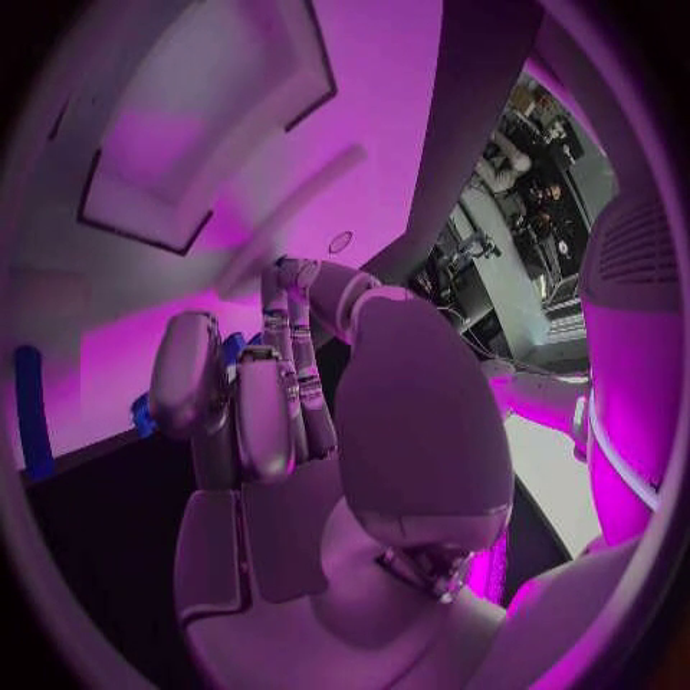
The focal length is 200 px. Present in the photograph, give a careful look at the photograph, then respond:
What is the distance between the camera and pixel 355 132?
0.244 ft

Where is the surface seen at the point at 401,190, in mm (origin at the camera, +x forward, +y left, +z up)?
(144, -52, 106)

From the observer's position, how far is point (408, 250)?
330mm

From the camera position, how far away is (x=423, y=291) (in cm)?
61.6

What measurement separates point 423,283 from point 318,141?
0.621 meters

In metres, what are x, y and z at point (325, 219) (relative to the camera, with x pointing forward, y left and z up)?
(0.117, 0.010, 0.065)

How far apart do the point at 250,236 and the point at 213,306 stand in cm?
5.3

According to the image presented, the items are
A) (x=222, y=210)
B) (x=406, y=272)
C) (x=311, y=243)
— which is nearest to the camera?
(x=222, y=210)

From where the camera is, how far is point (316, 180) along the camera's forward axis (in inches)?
3.43

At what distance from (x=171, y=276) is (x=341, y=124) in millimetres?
100

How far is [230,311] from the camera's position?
13.4 centimetres

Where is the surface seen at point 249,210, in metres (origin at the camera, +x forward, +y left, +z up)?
(0.078, 0.044, 0.051)

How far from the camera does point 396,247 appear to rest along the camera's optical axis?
10.70 inches

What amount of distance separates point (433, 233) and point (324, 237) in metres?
0.290

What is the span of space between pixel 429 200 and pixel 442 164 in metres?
0.056

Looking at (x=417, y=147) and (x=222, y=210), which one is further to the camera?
(x=417, y=147)

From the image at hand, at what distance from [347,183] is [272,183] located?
0.048 meters

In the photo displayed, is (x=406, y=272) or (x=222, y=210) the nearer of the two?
(x=222, y=210)

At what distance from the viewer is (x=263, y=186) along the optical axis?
72mm

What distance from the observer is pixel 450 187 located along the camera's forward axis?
19.3 cm

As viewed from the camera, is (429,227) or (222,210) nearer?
(222,210)

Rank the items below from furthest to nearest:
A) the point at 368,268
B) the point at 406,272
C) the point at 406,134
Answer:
the point at 406,272, the point at 368,268, the point at 406,134

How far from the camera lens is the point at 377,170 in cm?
10.7
